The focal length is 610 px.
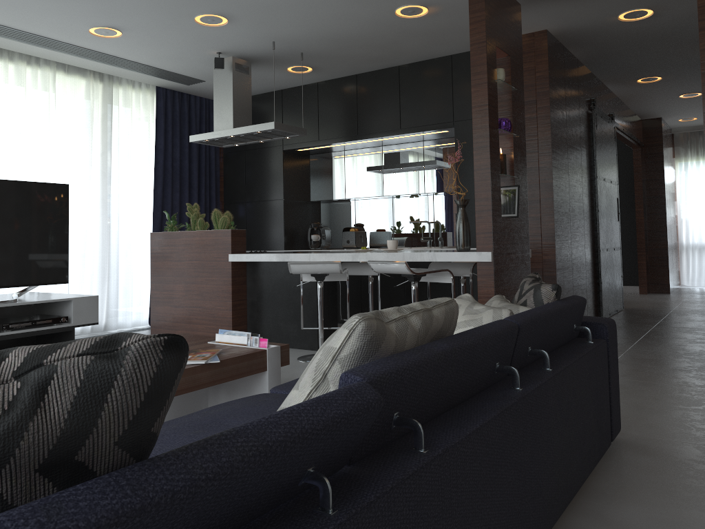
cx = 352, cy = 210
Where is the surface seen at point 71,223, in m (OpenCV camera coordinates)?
(-2.65, 0.13, 5.73)

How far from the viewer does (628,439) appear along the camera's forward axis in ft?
8.26

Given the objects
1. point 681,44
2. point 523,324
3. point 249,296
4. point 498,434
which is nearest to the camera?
point 498,434

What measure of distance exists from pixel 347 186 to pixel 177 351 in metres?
6.15

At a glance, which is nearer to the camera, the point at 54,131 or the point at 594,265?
the point at 54,131

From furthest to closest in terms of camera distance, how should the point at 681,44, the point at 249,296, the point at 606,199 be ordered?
the point at 606,199
the point at 681,44
the point at 249,296

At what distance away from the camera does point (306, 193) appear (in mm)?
7047

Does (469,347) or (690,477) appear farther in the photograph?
(690,477)

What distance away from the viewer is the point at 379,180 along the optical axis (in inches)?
259

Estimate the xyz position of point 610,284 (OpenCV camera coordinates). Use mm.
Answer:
(2717, 779, 6408)

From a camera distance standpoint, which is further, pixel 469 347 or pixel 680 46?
pixel 680 46

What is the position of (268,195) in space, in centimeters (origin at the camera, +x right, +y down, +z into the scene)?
(-94, -16, 682)

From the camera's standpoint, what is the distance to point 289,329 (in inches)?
192

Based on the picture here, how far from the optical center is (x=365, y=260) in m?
4.25

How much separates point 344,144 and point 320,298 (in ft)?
8.01

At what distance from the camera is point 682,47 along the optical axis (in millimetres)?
5560

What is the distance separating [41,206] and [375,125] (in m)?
3.15

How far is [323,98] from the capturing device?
6437 mm

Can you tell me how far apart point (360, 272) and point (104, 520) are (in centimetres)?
422

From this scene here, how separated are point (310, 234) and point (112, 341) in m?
6.11

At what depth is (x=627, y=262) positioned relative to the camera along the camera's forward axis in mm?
9027

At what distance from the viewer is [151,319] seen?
5.55 m

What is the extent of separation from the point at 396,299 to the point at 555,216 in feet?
5.67
